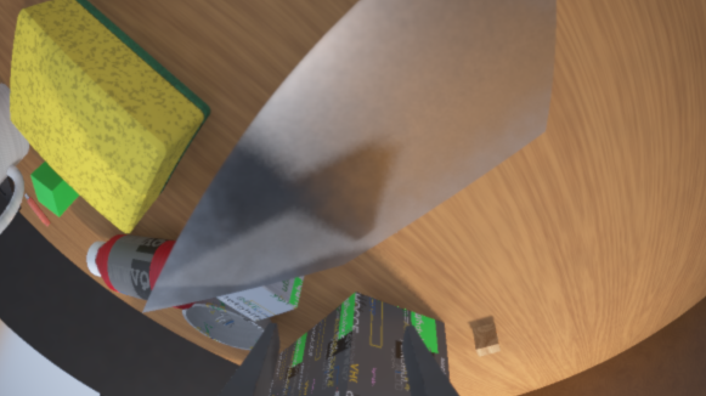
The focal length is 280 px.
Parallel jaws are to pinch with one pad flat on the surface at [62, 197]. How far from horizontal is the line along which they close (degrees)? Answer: 0
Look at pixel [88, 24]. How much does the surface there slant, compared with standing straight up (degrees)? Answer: 0
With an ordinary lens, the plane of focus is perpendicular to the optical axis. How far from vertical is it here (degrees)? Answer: 52
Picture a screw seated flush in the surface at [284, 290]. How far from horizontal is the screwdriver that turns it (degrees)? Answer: 1
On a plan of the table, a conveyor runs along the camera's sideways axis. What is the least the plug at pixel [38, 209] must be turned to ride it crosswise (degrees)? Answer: 26
